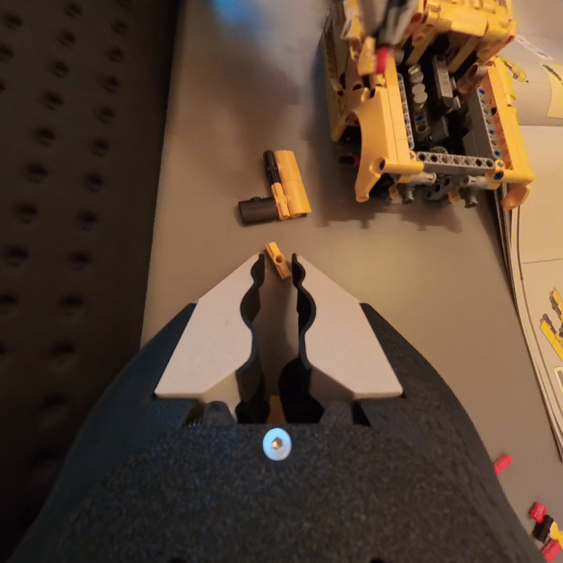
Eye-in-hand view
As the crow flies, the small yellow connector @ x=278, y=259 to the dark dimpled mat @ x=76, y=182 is 11.4 cm.
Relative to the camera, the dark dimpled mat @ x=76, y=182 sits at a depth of 12.1 cm.
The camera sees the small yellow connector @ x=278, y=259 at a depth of 15.4 cm.
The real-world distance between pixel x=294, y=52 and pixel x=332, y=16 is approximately 3.4 cm.
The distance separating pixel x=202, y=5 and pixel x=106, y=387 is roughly 27.7 cm.
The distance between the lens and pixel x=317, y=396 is 7.3 cm.
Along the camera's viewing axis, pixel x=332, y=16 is 17.9 cm out.
